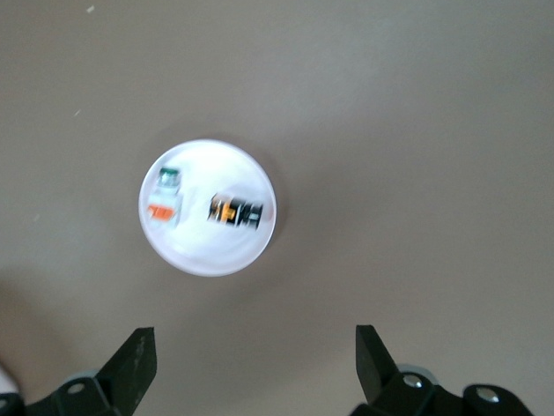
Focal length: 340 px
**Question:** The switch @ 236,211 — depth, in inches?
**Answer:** Maybe 17.4 in.

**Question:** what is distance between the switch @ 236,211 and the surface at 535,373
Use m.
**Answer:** About 0.508 m apart.

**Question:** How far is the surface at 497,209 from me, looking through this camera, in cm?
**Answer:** Roughly 45.2 cm from the viewpoint.

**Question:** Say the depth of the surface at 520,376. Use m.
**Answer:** It's 0.510 m away.

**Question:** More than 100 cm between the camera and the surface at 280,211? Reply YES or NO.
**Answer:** NO

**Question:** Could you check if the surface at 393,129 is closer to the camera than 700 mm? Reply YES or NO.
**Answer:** YES

